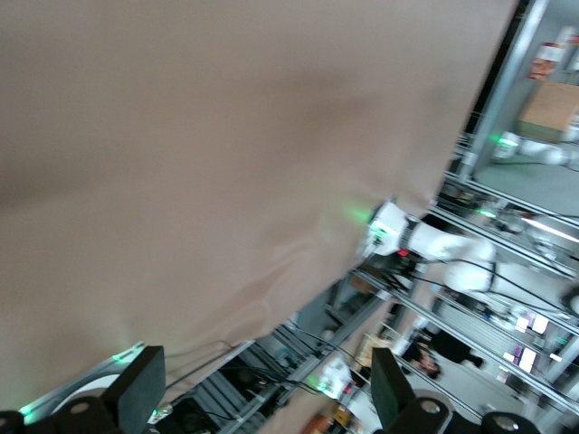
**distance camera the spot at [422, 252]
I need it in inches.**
Approximately 48.6 inches

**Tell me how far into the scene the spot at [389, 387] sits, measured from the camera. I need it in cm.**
Approximately 12.2 centimeters

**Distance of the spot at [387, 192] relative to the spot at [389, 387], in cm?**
Approximately 122.9 centimeters

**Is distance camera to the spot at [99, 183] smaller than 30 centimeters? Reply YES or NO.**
NO

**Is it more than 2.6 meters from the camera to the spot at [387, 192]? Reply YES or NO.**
NO

